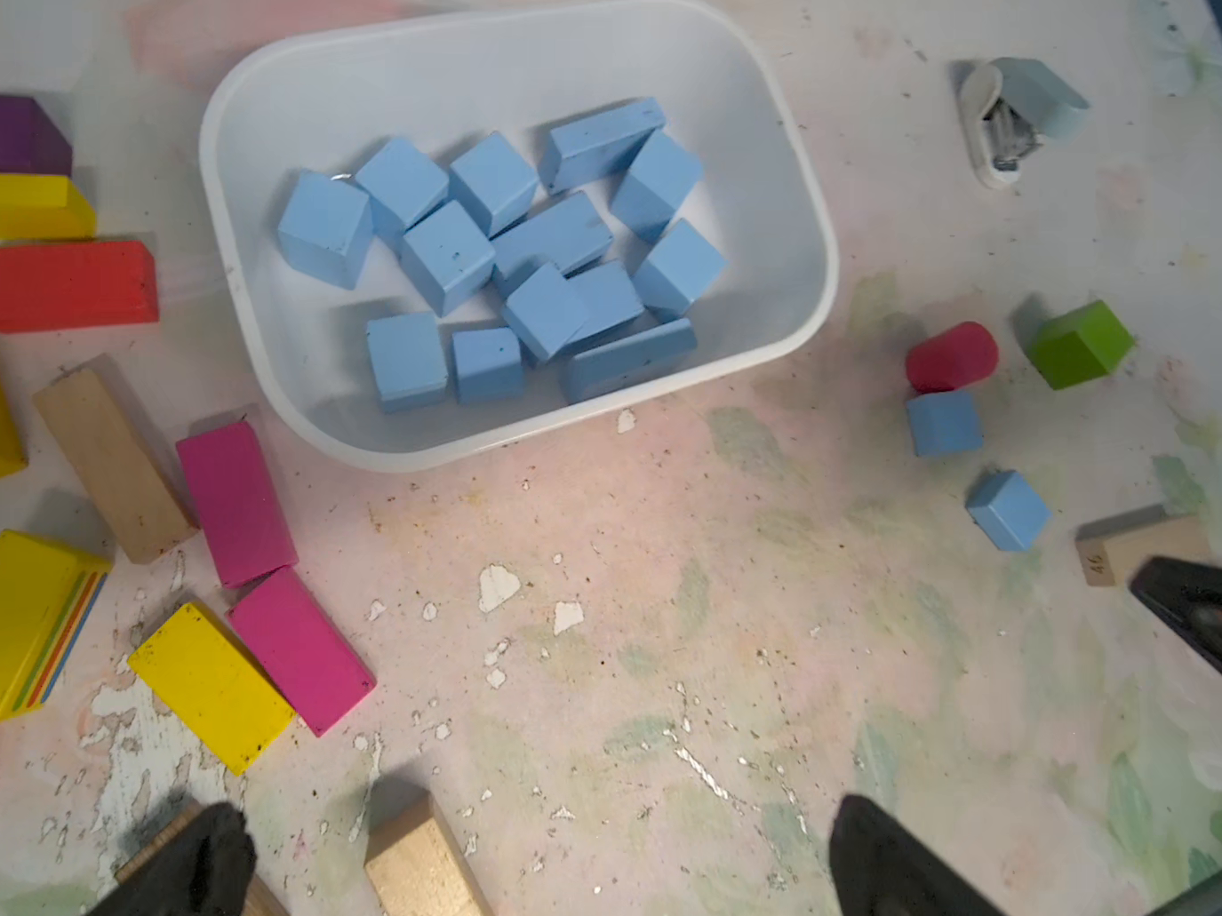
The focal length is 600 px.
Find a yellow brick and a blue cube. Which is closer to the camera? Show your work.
Yellow brick: at (191, 661), depth ~ 23.2 cm
Blue cube: at (1009, 509), depth ~ 32.5 cm
Compare the depths: 23.2 < 32.5
Answer: yellow brick
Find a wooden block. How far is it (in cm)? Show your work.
Location: (102, 446)
Opposite edges: (61, 378), (167, 550)
Size in pixels = sqrt((167 - 61)**2 + (550 - 378)**2) = 202 px
Actual size ~ 7.8 cm
Distance from the camera = focal length * actual size / size in pixels = 600 * 7.8 / 202 = 23.2 cm
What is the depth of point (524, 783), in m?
0.26
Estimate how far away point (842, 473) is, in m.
0.32
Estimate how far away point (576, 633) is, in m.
0.28
